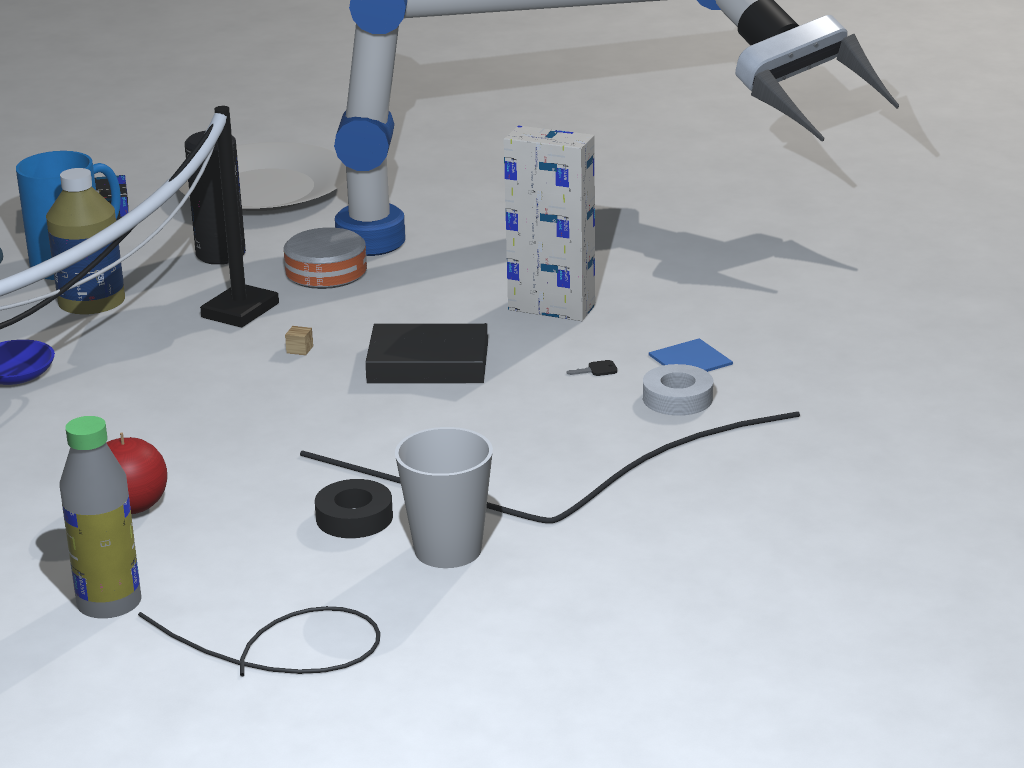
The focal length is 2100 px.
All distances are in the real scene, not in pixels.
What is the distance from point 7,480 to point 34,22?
129.9cm

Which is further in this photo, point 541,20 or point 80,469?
point 541,20

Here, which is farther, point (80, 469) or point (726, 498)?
point (726, 498)

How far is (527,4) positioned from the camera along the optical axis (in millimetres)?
2180

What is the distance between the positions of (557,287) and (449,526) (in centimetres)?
46.7

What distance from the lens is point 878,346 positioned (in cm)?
201.4

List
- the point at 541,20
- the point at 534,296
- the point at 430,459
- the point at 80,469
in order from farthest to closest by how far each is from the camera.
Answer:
the point at 541,20
the point at 534,296
the point at 430,459
the point at 80,469

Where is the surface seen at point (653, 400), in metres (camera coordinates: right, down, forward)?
(0.129, 0.015, 1.906)

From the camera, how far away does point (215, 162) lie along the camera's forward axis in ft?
7.080

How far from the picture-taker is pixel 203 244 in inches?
86.78

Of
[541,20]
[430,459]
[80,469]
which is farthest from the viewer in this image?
[541,20]

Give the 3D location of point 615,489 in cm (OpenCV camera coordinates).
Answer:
(8.8, 9.0, 178.9)

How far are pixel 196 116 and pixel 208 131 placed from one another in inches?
24.60

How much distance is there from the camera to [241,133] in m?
2.554

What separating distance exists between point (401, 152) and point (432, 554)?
0.908m

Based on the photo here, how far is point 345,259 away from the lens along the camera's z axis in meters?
2.145

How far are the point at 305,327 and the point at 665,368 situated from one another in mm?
356

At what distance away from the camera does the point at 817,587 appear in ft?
5.411

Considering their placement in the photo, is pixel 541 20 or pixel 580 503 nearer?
pixel 580 503

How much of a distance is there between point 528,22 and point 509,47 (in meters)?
0.108

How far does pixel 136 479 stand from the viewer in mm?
1735

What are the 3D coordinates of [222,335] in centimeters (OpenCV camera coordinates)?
(-28.5, -4.8, 206.7)

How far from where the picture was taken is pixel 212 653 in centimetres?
158.4
